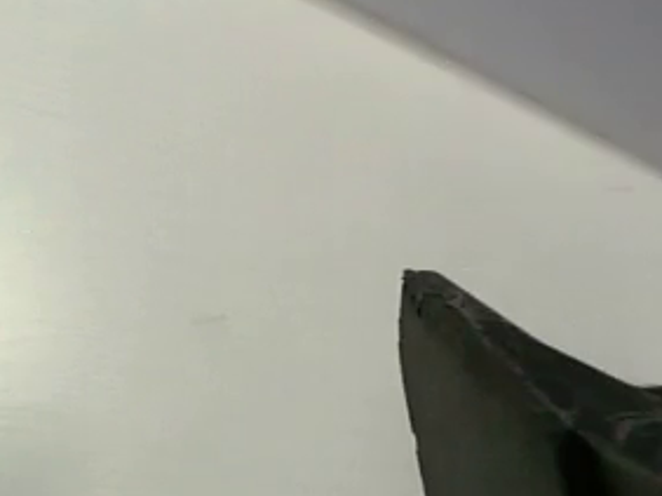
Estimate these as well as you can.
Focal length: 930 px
Which one is deeper in the image, the point at (510, 334) or the point at (597, 8)?
The point at (597, 8).
Which is nearer to the camera, would you say: the point at (48, 109) or the point at (473, 125)?
The point at (48, 109).
Depth reading at the point at (660, 243)?
Approx. 60.7 centimetres.
Depth of the point at (134, 454) from the viewer?
Approx. 36.6 centimetres.
What's the straight distance from the point at (510, 334) over to the point at (48, 109)?
Approx. 28.3 centimetres.
Depth to the point at (327, 31), please.
Approx. 45.3 centimetres.
